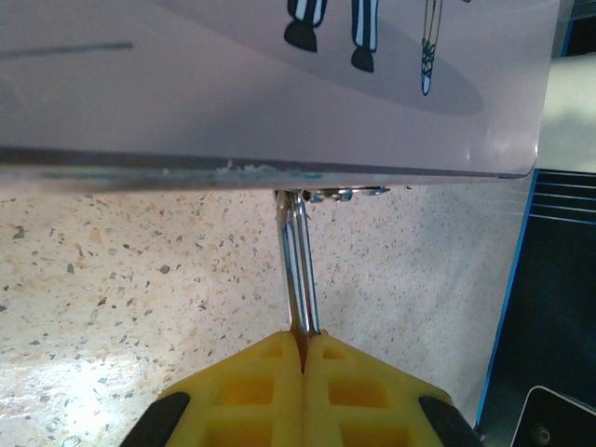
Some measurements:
Along the camera's viewing axis, the spot at (585, 325) is 520 mm out.
In camera coordinates, the spot at (134, 198) has a depth of 120 mm.
Relative to the camera, the spot at (574, 127) sits at a depth of 379 mm.
Looking at the spot at (175, 222) and the spot at (464, 250), what sits nearer the lens is the spot at (175, 222).
